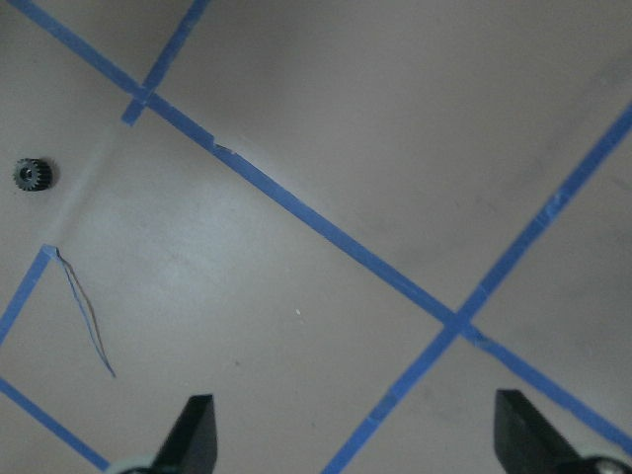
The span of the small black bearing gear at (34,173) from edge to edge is 26 millimetres.
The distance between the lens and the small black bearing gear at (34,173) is 302 millimetres.
